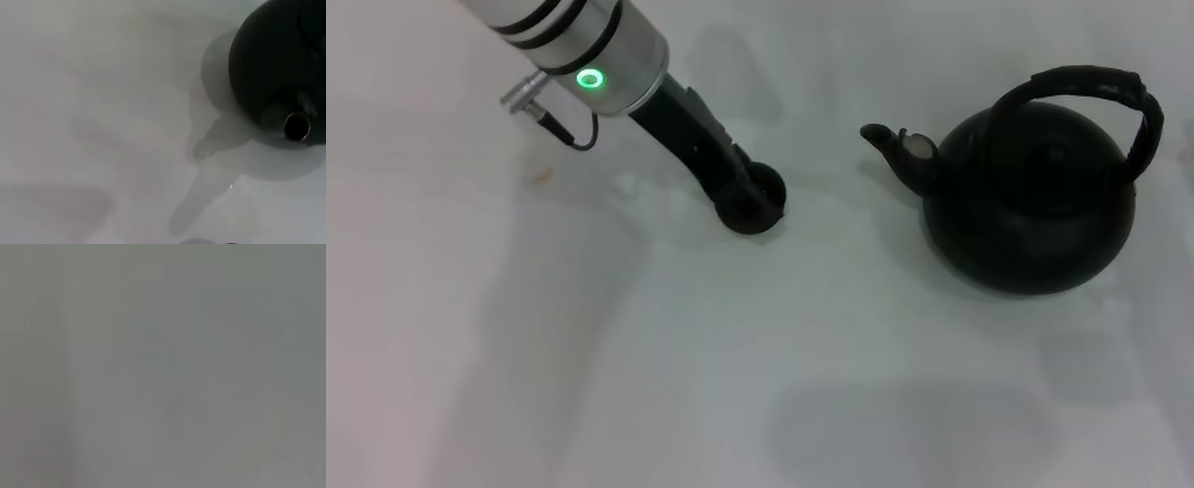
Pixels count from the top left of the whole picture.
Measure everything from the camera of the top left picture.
Q1. Point (188, 101) is how far from the camera?
A: 3.6 centimeters B: 14.5 centimeters C: 29.2 centimeters D: 7.2 centimeters
A1. C: 29.2 centimeters

Q2. Depth check: is point (143, 61) in front of the teapot near (278, 61) from the camera's point of view?
A: No B: Yes
A2. A: No

Q3. Where along the depth axis is point (165, 190), counting from the camera?
A: 51.9 centimeters B: 26.5 centimeters
A3. B: 26.5 centimeters

Q4. What's the camera depth reading for point (233, 217)?
A: 26.8 centimeters B: 57.8 centimeters
A4. A: 26.8 centimeters

Q5. How far is the teapot near (278, 61) located from point (188, 101)?
A: 18.6 centimeters B: 9.2 centimeters
A5. B: 9.2 centimeters

Q6. From point (165, 190), how far is point (143, 61)?
A: 12.2 centimeters B: 8.0 centimeters
A6. A: 12.2 centimeters

Q7. which one is more distant point (66, 217) or point (50, 16)
A: point (50, 16) B: point (66, 217)
A7. A: point (50, 16)

